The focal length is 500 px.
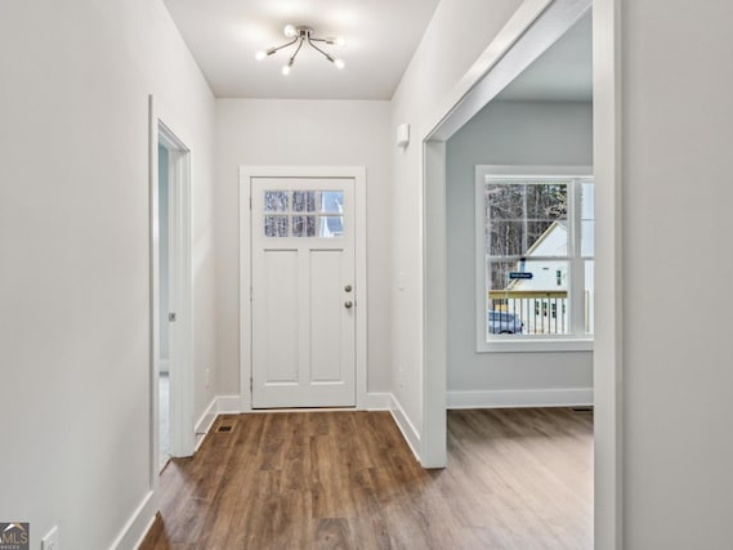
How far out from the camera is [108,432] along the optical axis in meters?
1.92

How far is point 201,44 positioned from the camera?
323 centimetres

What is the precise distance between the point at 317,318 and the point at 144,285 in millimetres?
2115

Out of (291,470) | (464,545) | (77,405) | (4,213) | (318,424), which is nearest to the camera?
(4,213)

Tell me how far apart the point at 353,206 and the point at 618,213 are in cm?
332

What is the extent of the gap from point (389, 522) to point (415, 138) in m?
2.34

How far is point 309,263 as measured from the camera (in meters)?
4.34

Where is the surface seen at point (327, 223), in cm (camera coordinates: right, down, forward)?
(-34, -45, 435)

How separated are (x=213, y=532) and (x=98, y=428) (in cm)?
81

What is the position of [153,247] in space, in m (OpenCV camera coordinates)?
(-1.06, -0.14, 2.48)

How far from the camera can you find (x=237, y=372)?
14.1 ft

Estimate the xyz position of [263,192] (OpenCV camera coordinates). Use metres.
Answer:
(-0.89, -0.71, 4.31)

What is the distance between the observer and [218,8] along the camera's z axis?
2.79 metres

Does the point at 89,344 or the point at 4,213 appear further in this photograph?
the point at 89,344

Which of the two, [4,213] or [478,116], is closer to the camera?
[4,213]

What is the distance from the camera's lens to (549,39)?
5.62 ft

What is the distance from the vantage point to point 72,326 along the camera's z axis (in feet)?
5.32

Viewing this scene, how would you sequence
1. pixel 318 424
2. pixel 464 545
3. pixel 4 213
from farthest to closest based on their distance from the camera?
pixel 318 424 > pixel 464 545 > pixel 4 213

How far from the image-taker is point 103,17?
1.90 m

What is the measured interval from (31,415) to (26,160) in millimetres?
704

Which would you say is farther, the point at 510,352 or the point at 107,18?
the point at 510,352

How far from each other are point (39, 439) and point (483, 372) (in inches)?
142

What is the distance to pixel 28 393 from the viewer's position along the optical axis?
4.48 ft
